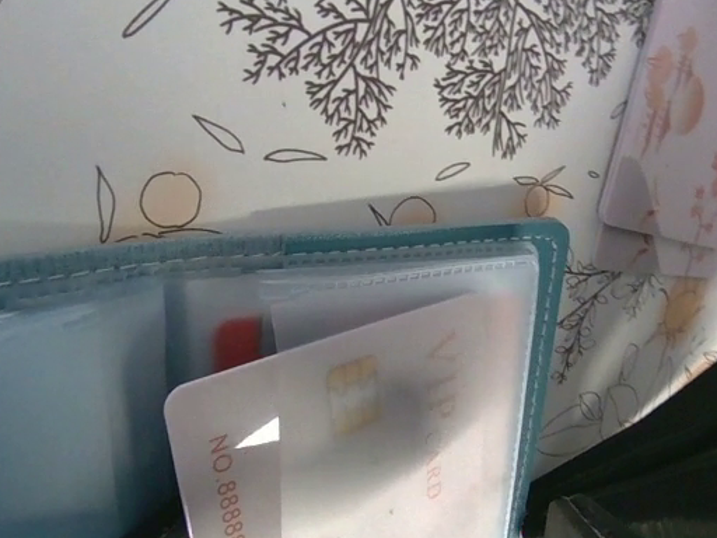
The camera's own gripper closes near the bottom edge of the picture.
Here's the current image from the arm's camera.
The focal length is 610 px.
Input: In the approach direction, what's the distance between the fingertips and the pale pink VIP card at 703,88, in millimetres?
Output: 74 mm
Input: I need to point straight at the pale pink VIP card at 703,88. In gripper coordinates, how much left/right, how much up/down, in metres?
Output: Right by 0.072 m / up by 0.059 m
